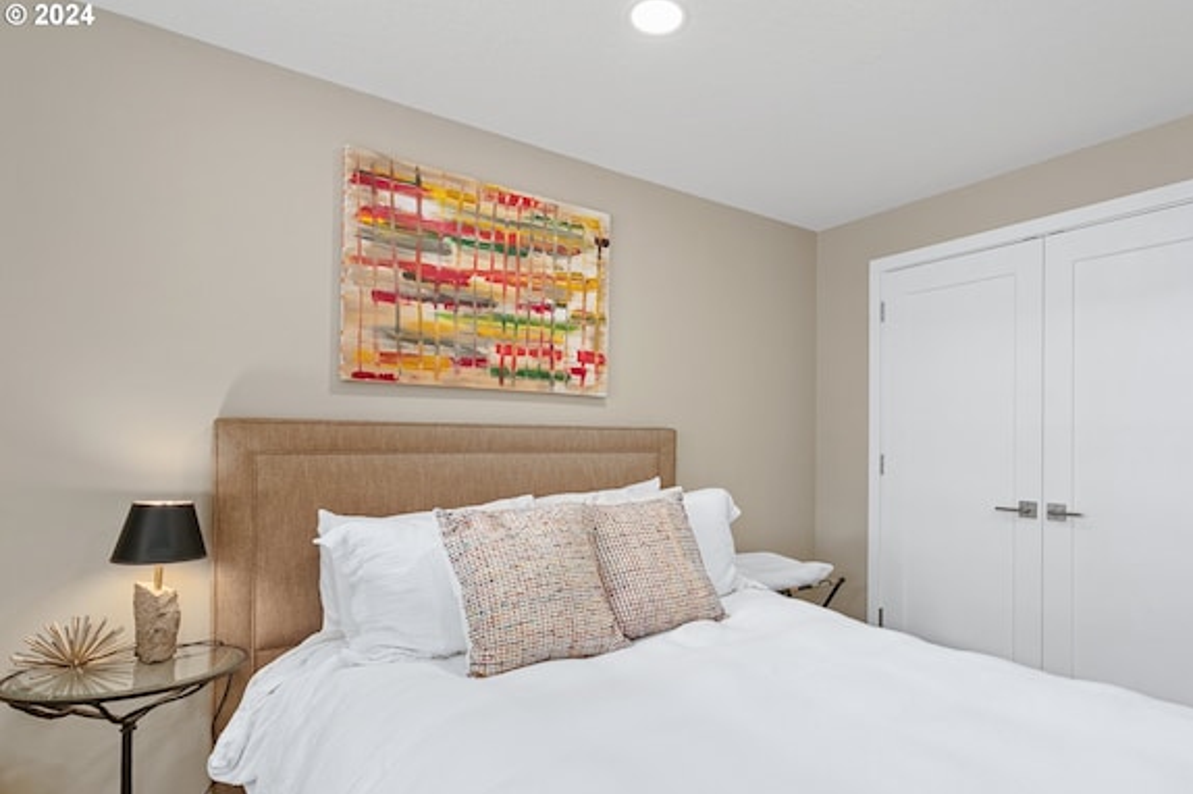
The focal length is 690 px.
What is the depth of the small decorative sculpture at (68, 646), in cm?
186.1
